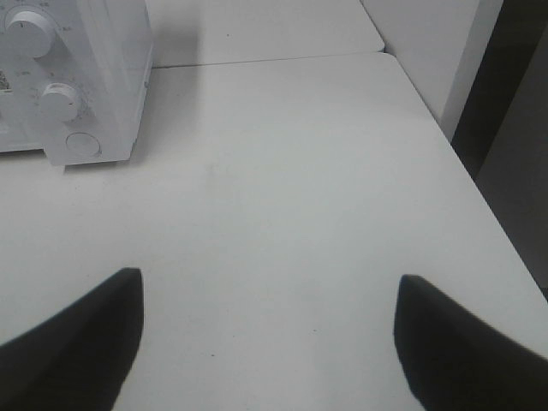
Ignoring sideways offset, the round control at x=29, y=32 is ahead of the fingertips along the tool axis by 0.312 m.
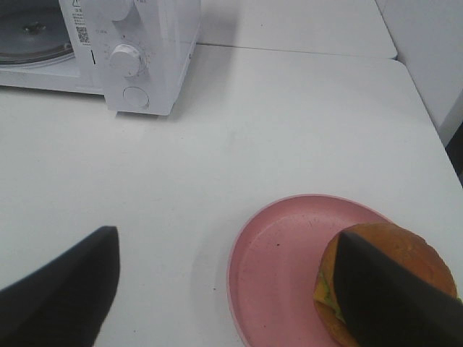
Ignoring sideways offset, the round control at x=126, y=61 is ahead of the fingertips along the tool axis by 0.369 m.
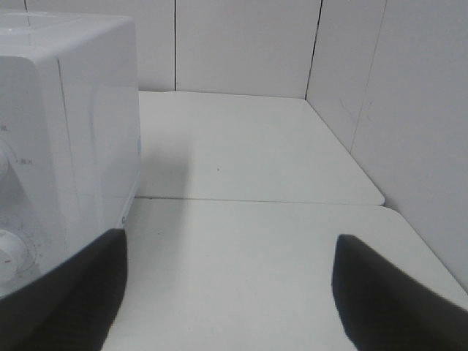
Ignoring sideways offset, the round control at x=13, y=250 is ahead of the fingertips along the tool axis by 0.122 m.
